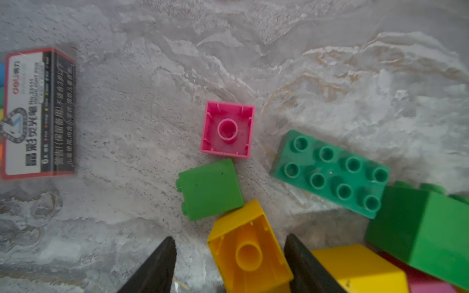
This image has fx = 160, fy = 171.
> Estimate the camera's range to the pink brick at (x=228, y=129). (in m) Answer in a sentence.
From where the picture was taken, the pink brick at (x=228, y=129) is about 0.112 m away.
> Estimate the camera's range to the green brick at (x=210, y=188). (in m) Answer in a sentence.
From where the picture was taken, the green brick at (x=210, y=188) is about 0.110 m away.
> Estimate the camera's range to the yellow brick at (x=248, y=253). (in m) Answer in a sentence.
From where the picture was taken, the yellow brick at (x=248, y=253) is about 0.083 m away.
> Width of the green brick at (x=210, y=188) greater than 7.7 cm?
No.
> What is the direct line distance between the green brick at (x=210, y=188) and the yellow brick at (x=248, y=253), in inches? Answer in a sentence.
A straight line from the green brick at (x=210, y=188) to the yellow brick at (x=248, y=253) would be 1.7 in long.
